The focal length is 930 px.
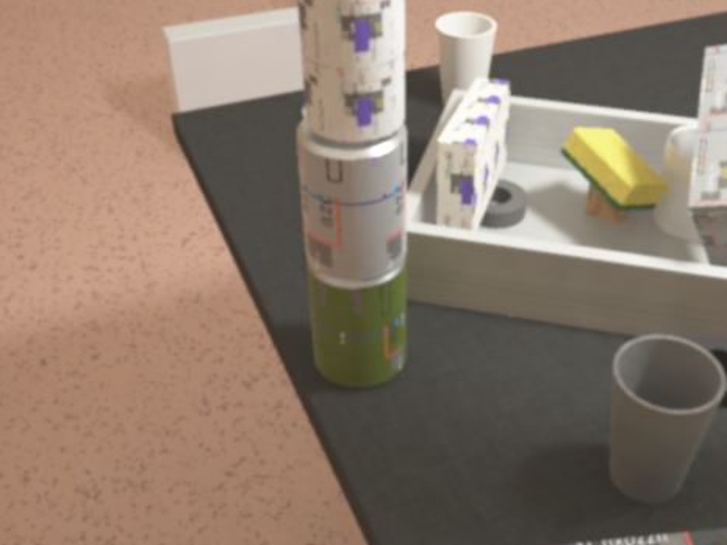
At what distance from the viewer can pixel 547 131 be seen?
963 mm

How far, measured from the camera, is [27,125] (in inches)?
93.58

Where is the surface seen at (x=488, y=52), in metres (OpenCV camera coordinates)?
(0.143, -0.252, 1.054)

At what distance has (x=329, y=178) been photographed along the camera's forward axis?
619mm

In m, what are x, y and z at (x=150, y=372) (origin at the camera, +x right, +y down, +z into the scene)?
(-0.369, 0.174, 1.679)

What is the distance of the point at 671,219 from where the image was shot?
880mm

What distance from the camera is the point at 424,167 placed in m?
0.86

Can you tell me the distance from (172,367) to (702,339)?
112.6 cm

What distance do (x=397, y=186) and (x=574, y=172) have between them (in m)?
0.40

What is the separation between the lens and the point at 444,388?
0.74 meters

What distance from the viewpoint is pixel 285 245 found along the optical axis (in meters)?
0.90

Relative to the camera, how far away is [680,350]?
0.63 m

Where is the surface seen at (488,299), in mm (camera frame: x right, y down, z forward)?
(108, 23, 803)

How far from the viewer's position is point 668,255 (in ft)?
2.83

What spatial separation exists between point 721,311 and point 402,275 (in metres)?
0.27
